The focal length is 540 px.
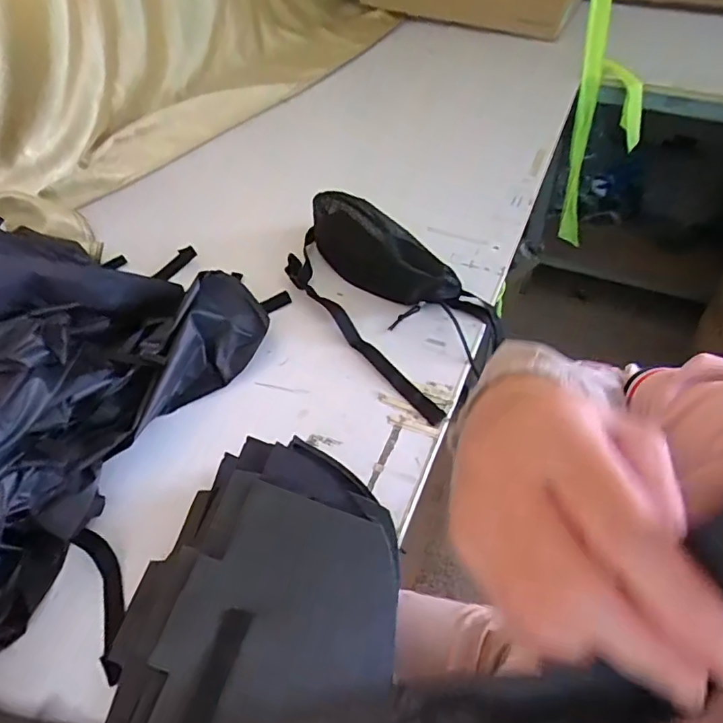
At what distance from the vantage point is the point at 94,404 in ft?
2.03

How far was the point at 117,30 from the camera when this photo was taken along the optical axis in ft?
3.38

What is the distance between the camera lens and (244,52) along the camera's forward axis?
1.30 meters

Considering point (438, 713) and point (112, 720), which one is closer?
point (438, 713)

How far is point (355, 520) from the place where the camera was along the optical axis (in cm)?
51.1

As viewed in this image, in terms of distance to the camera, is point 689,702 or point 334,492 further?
point 334,492

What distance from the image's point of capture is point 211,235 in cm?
93.7

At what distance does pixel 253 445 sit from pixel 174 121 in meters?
0.89

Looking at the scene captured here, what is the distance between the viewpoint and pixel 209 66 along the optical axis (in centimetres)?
125.9

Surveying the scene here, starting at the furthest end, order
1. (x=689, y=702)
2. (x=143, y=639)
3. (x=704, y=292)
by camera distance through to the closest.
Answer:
1. (x=704, y=292)
2. (x=143, y=639)
3. (x=689, y=702)

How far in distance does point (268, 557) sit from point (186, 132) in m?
1.01

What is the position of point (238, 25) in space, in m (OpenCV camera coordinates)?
(-0.286, -0.783, 1.253)

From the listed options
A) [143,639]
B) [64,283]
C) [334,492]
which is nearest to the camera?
[143,639]

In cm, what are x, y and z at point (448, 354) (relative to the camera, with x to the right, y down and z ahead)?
(12.0, -1.0, 74.6)

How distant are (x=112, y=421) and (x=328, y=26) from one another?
128.1 centimetres

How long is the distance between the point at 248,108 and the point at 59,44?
0.40 m

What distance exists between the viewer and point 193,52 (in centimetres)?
121.3

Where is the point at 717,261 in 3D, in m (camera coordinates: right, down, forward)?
(1.028, -0.288, 1.550)

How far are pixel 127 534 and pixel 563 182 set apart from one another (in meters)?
1.56

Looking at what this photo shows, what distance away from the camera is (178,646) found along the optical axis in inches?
17.65

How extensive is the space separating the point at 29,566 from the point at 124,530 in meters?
0.09

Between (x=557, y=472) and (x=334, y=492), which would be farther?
(x=334, y=492)

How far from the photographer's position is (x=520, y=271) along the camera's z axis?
139.2cm
